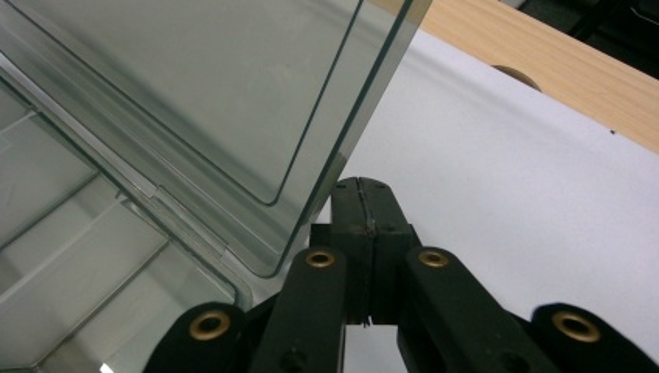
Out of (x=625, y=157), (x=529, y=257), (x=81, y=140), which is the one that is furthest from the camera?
(x=625, y=157)

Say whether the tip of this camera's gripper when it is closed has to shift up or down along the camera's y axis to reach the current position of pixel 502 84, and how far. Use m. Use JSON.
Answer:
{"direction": "up", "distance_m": 0.062}

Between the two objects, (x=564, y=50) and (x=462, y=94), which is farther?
(x=564, y=50)

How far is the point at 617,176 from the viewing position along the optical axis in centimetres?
16.2

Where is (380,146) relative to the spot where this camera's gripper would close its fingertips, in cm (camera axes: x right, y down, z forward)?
(1.6, -2.5, 5.3)

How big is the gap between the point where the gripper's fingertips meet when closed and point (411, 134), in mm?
73

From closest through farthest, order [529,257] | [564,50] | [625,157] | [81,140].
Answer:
1. [81,140]
2. [529,257]
3. [625,157]
4. [564,50]

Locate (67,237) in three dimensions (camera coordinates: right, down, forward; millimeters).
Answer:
(-107, 21, 137)

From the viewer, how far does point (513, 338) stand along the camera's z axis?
5.0 cm

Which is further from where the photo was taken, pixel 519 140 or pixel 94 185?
pixel 519 140

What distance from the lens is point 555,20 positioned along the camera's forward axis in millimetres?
1241

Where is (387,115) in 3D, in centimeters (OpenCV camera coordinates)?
(3.0, -3.6, 17.4)

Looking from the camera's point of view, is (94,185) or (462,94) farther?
(462,94)

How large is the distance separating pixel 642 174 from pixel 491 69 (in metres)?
0.090

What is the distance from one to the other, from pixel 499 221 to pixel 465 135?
0.152 ft

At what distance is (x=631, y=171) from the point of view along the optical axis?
0.163 metres

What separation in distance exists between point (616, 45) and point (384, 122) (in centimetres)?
142.0

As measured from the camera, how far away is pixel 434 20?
24.5 centimetres

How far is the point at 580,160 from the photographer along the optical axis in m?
0.165

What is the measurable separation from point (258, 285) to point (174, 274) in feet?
0.133

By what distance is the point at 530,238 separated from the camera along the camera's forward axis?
147 mm

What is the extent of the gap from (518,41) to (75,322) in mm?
297

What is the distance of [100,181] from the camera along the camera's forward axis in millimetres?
148

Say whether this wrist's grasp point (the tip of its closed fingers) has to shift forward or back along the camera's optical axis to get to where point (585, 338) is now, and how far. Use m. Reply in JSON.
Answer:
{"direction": "back", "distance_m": 0.060}

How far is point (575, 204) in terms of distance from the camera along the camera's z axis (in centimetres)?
15.5

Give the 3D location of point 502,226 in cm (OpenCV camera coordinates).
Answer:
(7.7, 1.8, 14.9)

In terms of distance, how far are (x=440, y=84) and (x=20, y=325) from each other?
0.199m
